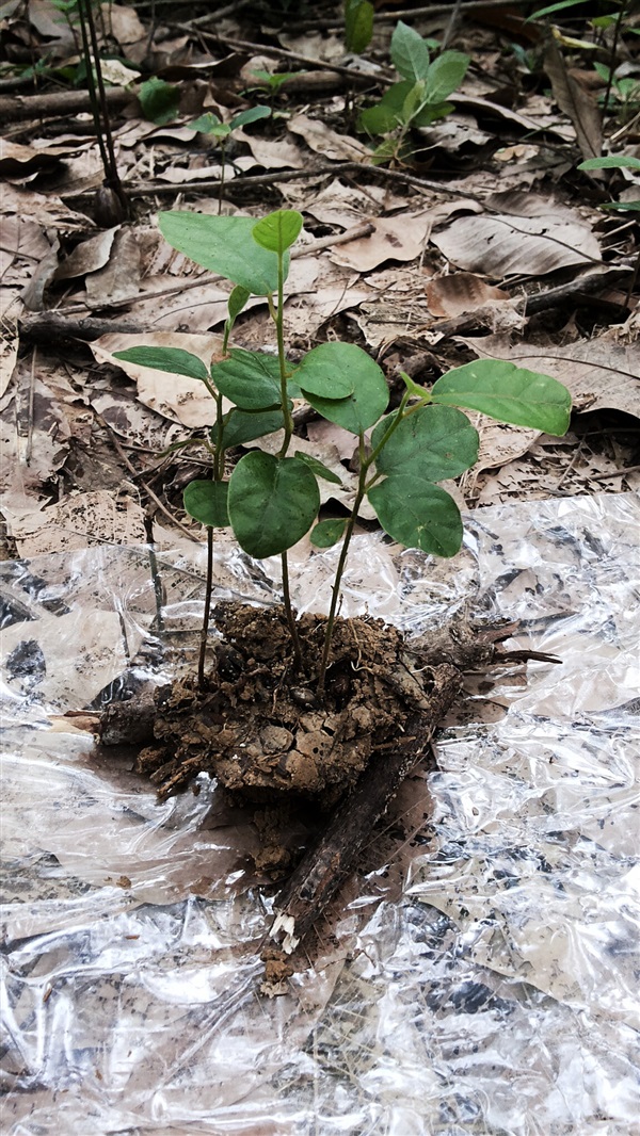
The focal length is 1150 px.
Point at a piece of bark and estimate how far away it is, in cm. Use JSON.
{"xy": [357, 818], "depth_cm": 41.9}
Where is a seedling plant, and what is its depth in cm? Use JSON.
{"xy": [338, 400], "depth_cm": 37.4}
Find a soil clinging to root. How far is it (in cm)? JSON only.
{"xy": [286, 708], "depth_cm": 42.3}
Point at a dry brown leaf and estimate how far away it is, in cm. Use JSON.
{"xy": [517, 243], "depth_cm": 73.3}
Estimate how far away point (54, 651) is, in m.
0.481
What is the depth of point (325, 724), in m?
0.419
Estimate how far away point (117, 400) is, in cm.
64.2
